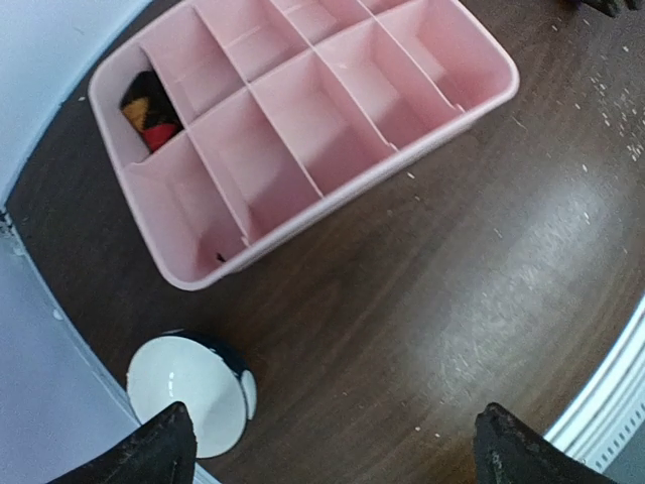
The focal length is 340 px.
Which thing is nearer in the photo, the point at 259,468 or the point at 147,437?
the point at 147,437

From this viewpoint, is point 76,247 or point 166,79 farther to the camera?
point 76,247

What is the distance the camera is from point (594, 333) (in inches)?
10.86

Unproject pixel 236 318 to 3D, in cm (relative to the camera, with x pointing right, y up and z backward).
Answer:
(-8.8, -6.1, -30.2)

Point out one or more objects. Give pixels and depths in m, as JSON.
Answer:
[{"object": "round white bowl", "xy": [191, 393], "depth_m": 0.249}]

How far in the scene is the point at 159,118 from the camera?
10.73 inches

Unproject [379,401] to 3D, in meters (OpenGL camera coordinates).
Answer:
(0.044, -0.137, -0.290)

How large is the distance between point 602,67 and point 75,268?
2.225 feet

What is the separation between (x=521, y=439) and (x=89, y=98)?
504 mm

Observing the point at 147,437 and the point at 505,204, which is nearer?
the point at 147,437

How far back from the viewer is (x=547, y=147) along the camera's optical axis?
0.938ft

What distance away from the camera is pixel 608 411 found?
26.8 centimetres

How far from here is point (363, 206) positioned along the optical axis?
297 millimetres

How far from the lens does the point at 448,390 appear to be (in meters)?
0.286

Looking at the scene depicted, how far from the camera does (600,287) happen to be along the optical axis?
277mm

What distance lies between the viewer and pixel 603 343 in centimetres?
27.4

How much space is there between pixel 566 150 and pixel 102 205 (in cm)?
50.4

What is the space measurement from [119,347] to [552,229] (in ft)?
1.524
